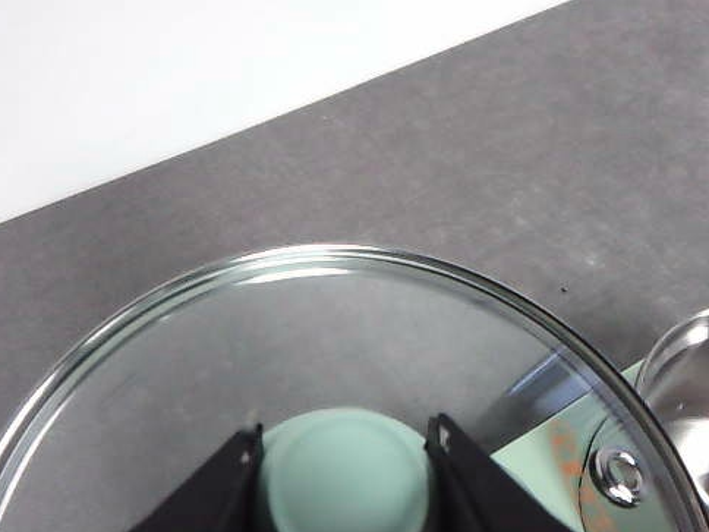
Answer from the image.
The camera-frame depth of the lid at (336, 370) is 0.17 metres.
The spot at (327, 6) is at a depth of 0.57 metres.
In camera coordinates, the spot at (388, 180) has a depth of 0.58 metres.
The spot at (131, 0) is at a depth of 0.47 metres.
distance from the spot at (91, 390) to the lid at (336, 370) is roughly 0.06 metres
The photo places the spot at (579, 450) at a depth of 0.15 metres.
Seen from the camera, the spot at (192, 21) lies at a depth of 0.51 metres.
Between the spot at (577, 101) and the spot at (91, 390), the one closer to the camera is the spot at (91, 390).
